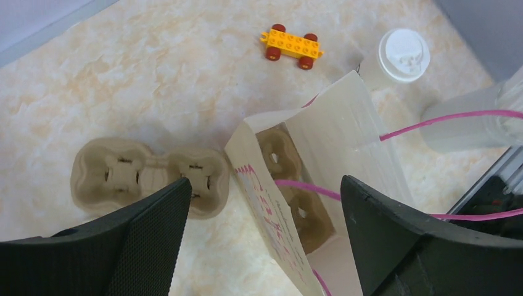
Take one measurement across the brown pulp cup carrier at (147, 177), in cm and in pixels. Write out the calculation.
Physical size ≈ 21.2 cm
Edge pixels: (71, 175), (228, 181)
Size in the image = √((228 - 71)² + (181 - 175)²) = 157 px
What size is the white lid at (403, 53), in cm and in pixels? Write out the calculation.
Physical size ≈ 8.5 cm
Edge pixels: (385, 35), (423, 73)
Size in the image = √((423 - 385)² + (73 - 35)²) = 54 px
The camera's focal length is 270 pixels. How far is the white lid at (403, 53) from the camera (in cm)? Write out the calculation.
Distance = focal length · physical size / size in the image = 270 · 8.5 / 54 = 42.5 cm
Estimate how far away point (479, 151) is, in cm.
56.6
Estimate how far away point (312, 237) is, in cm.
46.0
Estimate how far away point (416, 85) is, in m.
0.556
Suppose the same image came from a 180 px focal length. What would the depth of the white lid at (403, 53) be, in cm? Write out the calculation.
Distance = focal length · physical size / size in the image = 180 · 8.5 / 54 = 28.3 cm
